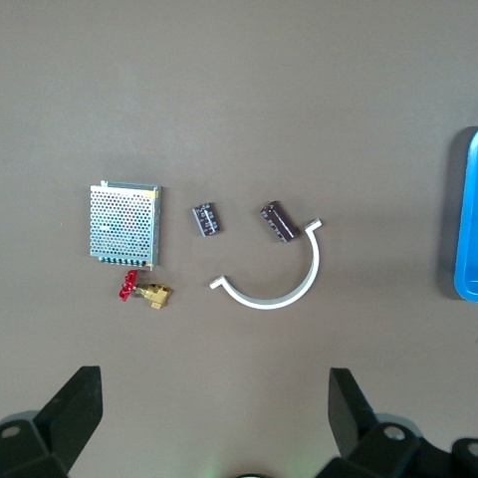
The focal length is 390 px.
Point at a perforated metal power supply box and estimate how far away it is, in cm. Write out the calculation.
Position in the image: (123, 209)
Edge pixels: (122, 264), (126, 183)
Size in pixels = sqrt((126 - 122)^2 + (264 - 183)^2) = 81 px
Real size ≈ 12.4 cm
Depth = focal length * real size / size in pixels = 390 * 12.4 / 81 = 59.7 cm
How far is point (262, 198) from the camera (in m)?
0.602
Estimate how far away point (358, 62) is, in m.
0.556
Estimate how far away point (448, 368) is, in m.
0.635
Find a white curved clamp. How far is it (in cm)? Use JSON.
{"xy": [266, 304], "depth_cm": 61.7}
